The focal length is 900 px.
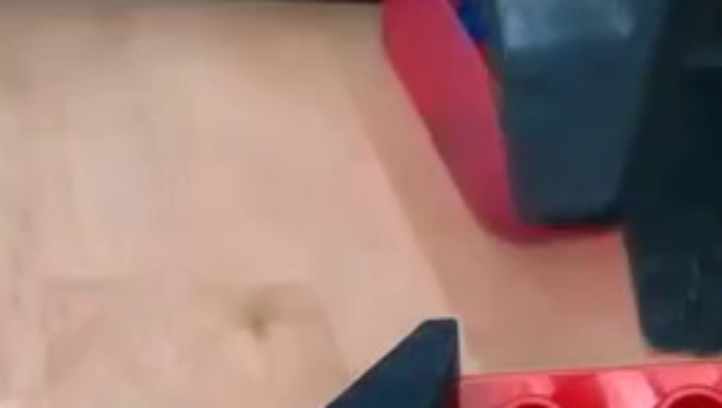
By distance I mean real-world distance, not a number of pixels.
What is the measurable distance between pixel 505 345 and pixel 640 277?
21.2cm

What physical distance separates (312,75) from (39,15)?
12.8cm

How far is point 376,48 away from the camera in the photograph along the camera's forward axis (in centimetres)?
48.3

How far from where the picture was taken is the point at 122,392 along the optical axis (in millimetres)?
298

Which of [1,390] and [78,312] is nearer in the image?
[1,390]

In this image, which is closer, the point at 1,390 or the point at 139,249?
the point at 1,390

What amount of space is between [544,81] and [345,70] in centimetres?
36.6

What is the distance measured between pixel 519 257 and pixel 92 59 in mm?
213

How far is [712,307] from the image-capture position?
0.401ft

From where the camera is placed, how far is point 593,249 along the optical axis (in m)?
0.388

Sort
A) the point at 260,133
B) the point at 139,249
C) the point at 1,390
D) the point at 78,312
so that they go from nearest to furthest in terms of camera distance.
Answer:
the point at 1,390
the point at 78,312
the point at 139,249
the point at 260,133

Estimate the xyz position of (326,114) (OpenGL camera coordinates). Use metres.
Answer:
(-0.014, 0.042, -0.430)

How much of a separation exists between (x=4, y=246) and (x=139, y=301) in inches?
2.05

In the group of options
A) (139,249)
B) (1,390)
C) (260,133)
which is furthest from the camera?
(260,133)

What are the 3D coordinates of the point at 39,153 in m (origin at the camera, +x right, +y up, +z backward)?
(-0.123, 0.020, -0.378)

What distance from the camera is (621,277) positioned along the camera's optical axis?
0.376m

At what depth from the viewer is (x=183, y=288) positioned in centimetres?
33.6

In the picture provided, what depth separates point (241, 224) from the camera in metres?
0.365

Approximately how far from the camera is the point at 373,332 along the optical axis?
0.332 m

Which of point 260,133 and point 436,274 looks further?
point 260,133

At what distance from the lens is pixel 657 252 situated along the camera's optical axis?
13.0cm

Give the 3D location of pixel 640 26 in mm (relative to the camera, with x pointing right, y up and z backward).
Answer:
(31, 20, -96)

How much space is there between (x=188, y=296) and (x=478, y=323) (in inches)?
4.21
